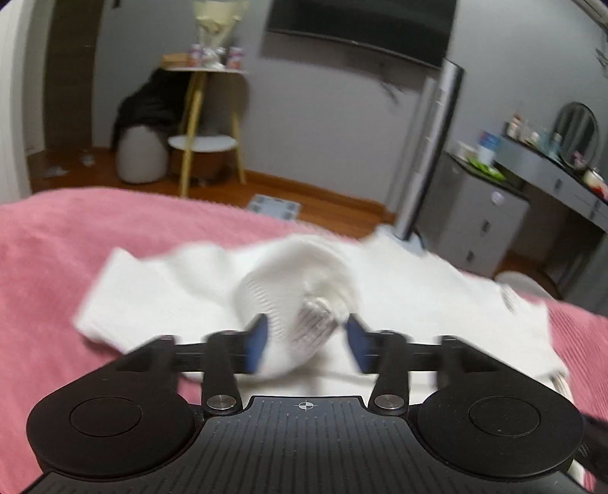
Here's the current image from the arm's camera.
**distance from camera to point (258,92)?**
1.46 m

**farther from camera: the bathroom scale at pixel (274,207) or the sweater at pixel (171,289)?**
The bathroom scale

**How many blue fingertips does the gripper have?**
The gripper has two blue fingertips.

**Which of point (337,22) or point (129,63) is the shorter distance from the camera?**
Point (337,22)

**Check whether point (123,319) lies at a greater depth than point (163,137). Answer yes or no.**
No

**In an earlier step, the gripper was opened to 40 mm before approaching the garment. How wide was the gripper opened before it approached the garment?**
The gripper was opened to 40 mm.

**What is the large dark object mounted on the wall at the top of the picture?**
It is a flat-screen television.

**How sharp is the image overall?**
Slightly soft and blurry

